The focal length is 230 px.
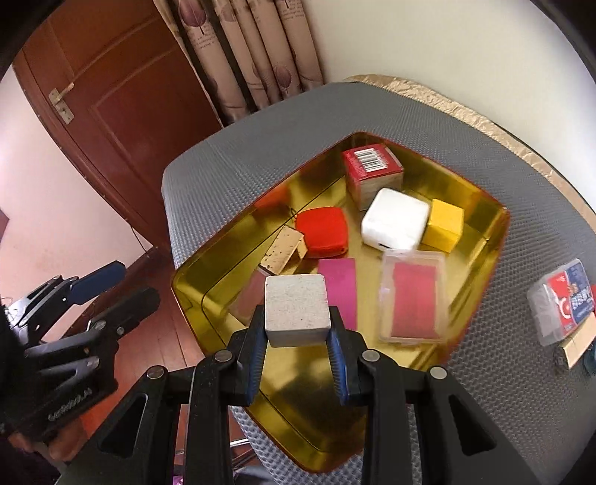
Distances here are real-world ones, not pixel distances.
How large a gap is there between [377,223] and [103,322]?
0.664 ft

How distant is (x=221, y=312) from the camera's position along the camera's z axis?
193 mm

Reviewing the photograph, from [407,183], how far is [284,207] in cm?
13.1

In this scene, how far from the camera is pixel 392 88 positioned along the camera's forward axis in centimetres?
37.1

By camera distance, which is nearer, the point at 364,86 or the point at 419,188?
the point at 419,188

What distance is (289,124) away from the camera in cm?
35.1

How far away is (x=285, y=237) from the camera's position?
0.594 feet

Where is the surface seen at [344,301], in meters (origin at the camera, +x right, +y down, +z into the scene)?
(0.035, 0.035, 0.160)

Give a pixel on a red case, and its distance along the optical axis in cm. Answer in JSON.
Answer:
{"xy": [324, 231], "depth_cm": 19.4}

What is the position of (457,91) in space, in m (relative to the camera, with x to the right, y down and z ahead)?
(0.340, -0.339, 0.295)

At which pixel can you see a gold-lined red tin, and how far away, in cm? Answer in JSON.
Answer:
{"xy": [208, 272], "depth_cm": 19.5}

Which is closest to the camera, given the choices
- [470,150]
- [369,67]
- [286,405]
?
[286,405]

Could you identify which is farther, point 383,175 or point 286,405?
point 383,175

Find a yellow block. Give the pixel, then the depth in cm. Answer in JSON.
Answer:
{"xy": [445, 224], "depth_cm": 15.9}

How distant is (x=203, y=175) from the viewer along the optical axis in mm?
326

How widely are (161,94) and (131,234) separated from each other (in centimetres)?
71.4

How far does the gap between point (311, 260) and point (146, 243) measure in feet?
3.84

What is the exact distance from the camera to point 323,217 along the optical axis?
20.1 centimetres

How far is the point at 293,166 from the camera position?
28.7 cm

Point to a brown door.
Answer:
[123, 93]

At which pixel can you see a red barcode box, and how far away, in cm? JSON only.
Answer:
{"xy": [372, 168], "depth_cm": 18.6}

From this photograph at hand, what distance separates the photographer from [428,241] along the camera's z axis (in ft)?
0.58

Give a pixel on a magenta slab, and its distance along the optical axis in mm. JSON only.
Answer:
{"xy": [341, 287], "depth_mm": 167}
